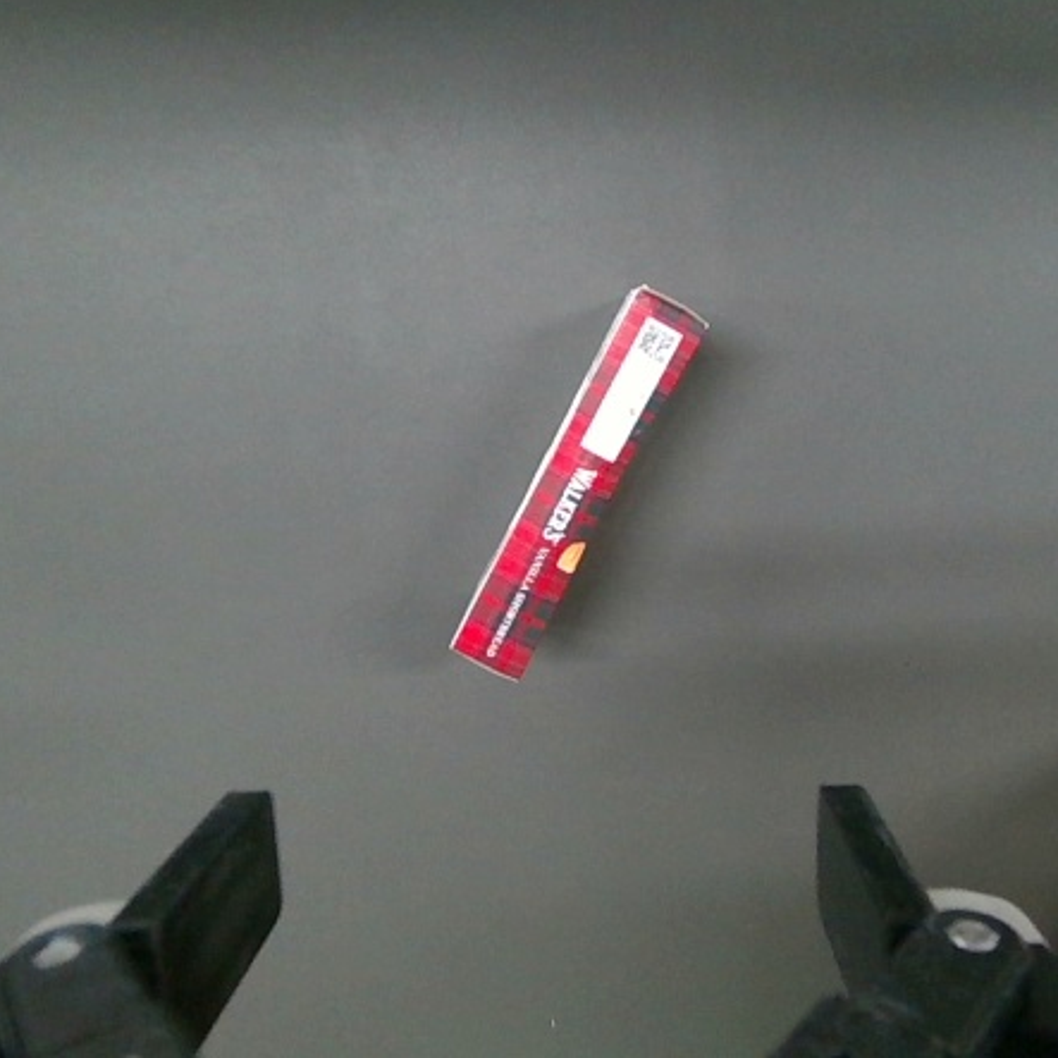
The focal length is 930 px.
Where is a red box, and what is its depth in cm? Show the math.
Location: (579, 488)
Endpoints: (485, 668), (673, 301)
Span in pixels = √((673 − 485)² + (668 − 301)²) = 412 px
Physical span ≈ 22.1 cm
Distance from the camera = focal length × physical span / span in pixels = 930 × 22.1 / 412 = 49.9 cm
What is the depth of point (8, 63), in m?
0.512
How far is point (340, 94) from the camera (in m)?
0.518
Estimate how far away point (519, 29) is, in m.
0.514
